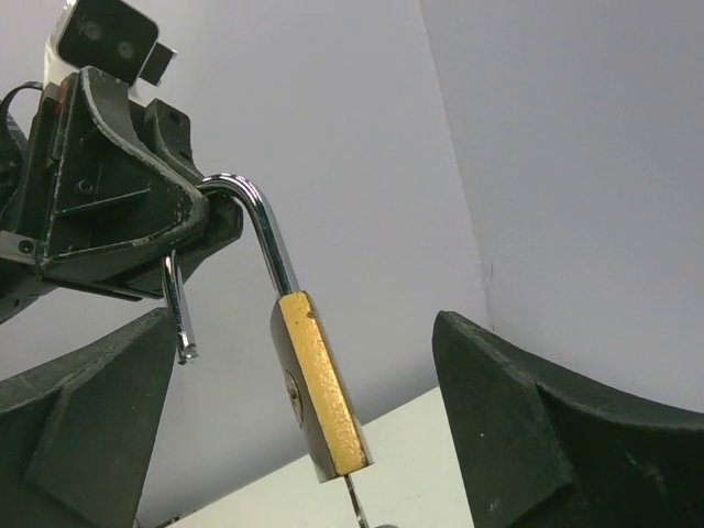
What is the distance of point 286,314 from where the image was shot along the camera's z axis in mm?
130

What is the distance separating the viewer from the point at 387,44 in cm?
79.2

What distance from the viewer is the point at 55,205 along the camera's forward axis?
187 millimetres

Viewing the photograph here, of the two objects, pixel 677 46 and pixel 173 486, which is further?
pixel 173 486

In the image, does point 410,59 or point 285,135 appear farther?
point 410,59

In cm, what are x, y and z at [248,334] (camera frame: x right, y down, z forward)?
(-17.2, 11.7, 78.0)

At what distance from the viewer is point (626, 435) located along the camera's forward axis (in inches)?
2.49

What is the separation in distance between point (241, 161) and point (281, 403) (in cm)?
41.8

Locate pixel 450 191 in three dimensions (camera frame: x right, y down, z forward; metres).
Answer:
(0.180, -0.133, 0.899)

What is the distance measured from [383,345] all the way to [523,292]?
0.268 metres

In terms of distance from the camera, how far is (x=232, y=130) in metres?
0.709

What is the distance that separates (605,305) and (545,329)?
15.4 cm

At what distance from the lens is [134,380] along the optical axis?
0.368 feet

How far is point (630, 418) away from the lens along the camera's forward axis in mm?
70

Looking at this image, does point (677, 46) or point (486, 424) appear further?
point (677, 46)

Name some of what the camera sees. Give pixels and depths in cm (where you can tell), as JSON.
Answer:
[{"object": "thin metal stem", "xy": [355, 503]}, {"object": "shackle", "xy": [263, 237], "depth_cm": 14.9}]

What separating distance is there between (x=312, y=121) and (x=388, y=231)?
0.234m

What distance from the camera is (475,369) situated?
117 mm
